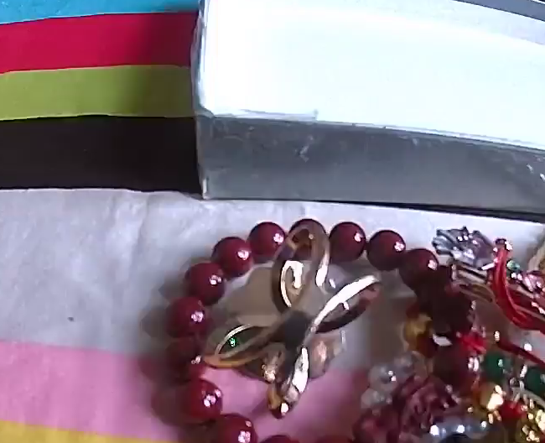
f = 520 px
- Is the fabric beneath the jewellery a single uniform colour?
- No, it is striped.
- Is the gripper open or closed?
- This cannot be determined, as no part of the gripper is visible in the photo.
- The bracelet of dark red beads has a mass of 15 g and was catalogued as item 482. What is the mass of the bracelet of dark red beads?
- The bracelet of dark red beads has a mass of 15 g.
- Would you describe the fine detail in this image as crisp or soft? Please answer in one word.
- Soft
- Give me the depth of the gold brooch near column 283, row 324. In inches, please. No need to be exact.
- 5 inches or so.
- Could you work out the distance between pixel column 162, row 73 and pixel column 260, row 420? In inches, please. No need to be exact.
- They're about 7 inches apart.
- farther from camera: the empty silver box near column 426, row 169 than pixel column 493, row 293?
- Yep
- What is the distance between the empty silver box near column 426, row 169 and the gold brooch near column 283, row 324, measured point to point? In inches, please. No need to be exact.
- Somewhere around 3 inches.
